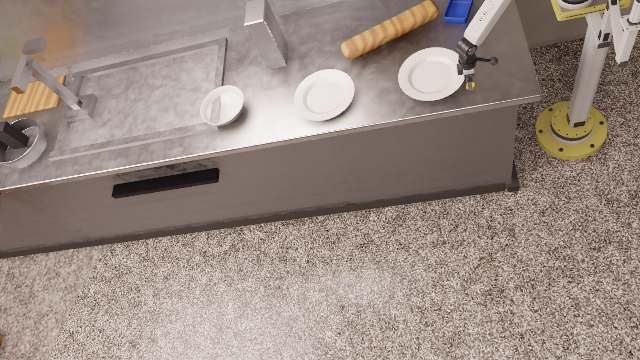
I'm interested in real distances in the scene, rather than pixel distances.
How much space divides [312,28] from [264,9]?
35.3 cm

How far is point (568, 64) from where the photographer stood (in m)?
3.04

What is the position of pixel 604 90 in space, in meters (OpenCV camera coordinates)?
(1.629, -0.512, 2.896)

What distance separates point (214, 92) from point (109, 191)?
874 millimetres

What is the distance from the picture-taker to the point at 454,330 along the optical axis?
251.9 centimetres

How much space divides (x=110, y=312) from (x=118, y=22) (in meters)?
1.73

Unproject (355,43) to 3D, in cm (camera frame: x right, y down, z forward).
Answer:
(15.7, -60.2, 223.2)

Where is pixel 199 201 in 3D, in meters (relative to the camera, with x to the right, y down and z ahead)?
(-0.683, 0.122, 2.867)

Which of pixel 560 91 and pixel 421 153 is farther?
pixel 560 91

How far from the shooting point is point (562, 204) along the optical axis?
2.66 meters

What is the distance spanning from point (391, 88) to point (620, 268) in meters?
1.43

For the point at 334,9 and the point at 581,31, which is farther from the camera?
the point at 581,31

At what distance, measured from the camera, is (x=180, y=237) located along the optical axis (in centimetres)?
324.6

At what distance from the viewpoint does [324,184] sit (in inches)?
106.68

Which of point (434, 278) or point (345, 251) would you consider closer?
point (434, 278)

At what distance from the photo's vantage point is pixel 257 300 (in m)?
2.89

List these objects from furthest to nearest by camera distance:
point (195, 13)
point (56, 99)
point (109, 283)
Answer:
point (109, 283) → point (56, 99) → point (195, 13)

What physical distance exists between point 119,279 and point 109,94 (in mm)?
1229

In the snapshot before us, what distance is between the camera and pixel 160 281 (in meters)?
3.13

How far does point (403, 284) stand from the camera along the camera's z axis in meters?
2.70

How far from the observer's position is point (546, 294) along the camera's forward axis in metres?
2.48

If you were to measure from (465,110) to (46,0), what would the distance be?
6.790ft

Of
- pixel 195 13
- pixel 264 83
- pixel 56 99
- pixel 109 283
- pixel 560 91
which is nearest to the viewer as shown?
pixel 264 83
